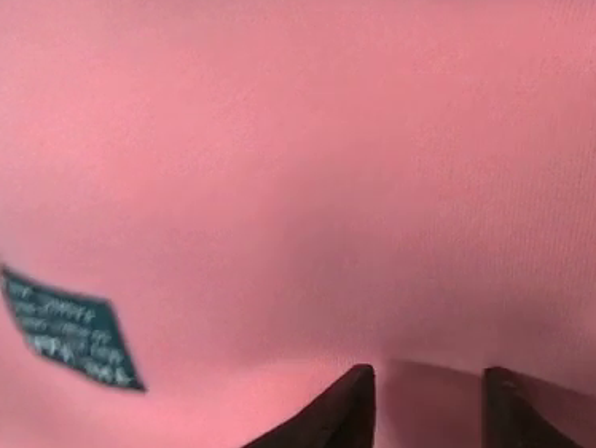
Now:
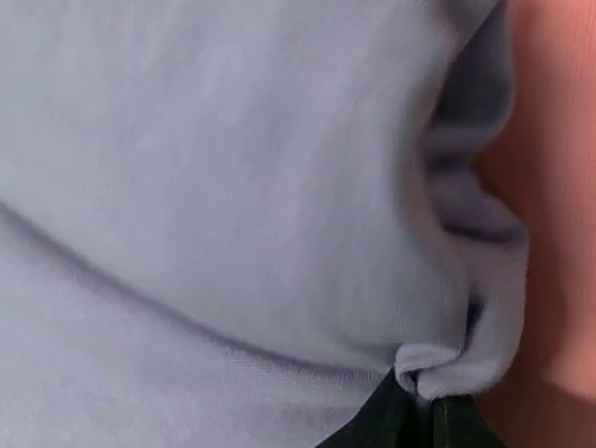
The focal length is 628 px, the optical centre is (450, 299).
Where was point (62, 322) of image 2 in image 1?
out of view
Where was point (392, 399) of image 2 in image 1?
on the gripper
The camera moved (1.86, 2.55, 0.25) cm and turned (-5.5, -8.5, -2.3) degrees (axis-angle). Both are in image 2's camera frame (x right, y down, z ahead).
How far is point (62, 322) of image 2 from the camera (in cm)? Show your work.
Match in image 1: out of view, so can't triangulate
Depth by eye ≈ 16.6 cm
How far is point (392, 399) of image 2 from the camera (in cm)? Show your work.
Match in image 1: it moves with the camera, so can't triangulate
Depth by eye ≈ 11.6 cm
